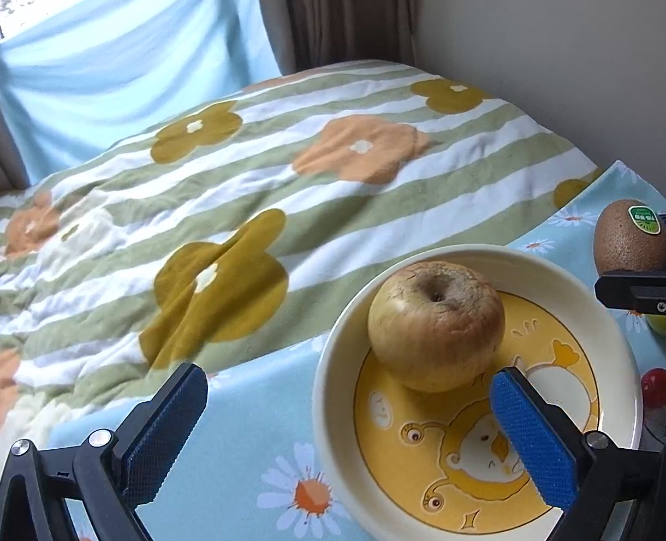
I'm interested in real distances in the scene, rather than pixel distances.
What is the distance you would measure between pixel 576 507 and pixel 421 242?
1.585ft

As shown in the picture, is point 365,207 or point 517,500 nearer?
point 517,500

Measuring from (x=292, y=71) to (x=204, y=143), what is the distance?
2.083 feet

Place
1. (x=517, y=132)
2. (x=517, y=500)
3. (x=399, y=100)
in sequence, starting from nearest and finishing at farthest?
(x=517, y=500) → (x=517, y=132) → (x=399, y=100)

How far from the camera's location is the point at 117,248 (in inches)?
23.11

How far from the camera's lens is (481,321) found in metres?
0.144

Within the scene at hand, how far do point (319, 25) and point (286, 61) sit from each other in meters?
0.194

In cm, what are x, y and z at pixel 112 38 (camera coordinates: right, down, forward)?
(-81.5, -83.3, 79.6)

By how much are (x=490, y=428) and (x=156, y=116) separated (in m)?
1.397

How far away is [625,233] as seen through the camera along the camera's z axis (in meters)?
0.115

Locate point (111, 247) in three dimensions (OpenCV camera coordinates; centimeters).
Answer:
(-46.1, -4.8, 58.9)

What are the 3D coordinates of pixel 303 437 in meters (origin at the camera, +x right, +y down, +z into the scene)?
(-0.019, 0.100, 0.184)

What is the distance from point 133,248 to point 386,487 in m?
0.622

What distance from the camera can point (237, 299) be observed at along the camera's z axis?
459mm

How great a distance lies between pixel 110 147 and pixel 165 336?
757mm

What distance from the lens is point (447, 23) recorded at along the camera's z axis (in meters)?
0.904

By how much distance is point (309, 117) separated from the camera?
30.44 inches

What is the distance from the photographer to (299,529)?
0.487 ft

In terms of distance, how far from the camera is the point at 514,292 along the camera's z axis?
0.704 feet

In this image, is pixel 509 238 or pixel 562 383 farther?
pixel 509 238

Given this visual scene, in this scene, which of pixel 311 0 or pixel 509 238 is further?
pixel 311 0

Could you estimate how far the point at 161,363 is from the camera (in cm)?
42.6

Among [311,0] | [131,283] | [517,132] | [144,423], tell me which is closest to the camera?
[144,423]
